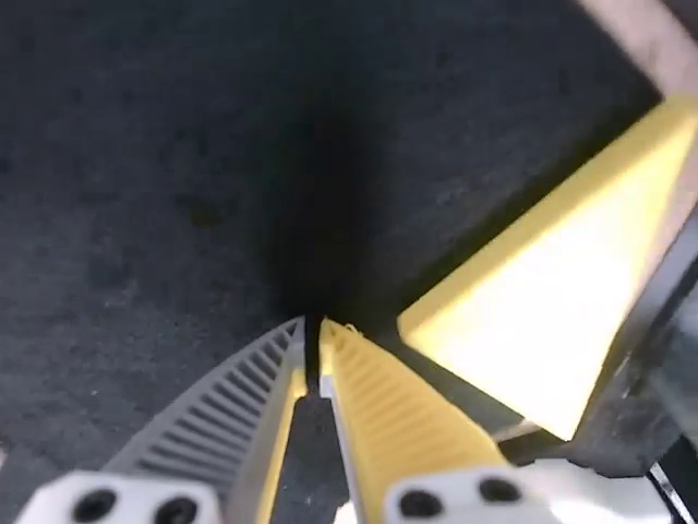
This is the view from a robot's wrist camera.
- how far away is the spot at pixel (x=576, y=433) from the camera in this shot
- 5.9 in.
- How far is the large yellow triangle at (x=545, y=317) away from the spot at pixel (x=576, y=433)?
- 2.2 in.
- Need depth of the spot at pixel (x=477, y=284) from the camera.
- 4.3 in.
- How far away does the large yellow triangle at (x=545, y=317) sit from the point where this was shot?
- 4.6 in.
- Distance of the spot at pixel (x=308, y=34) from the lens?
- 3.2 in.
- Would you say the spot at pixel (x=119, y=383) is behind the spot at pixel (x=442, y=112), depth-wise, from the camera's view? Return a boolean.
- True
